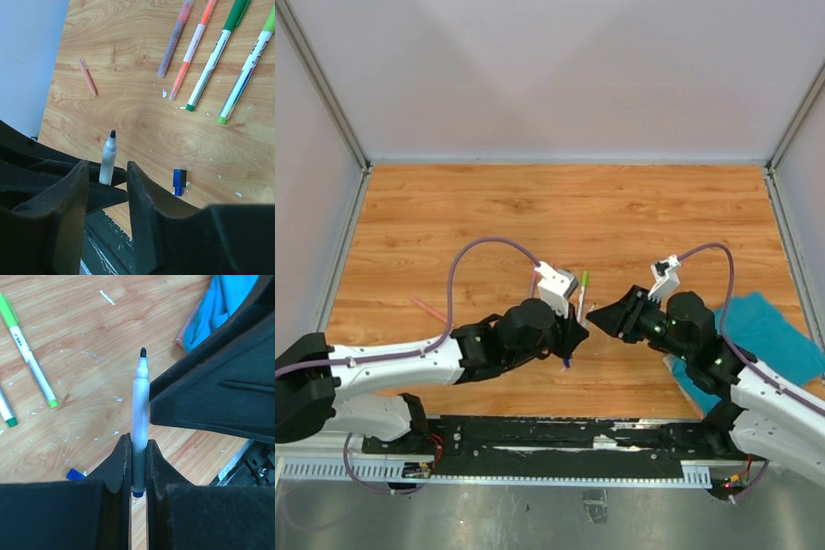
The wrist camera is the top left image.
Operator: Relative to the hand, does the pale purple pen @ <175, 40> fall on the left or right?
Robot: right
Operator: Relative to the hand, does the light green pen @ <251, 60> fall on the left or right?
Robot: right
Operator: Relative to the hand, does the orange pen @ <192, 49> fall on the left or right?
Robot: right
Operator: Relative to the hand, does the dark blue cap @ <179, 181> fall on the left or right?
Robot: right
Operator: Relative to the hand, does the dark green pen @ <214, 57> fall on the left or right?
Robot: right
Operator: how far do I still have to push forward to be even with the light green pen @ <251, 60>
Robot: 0.124 meters
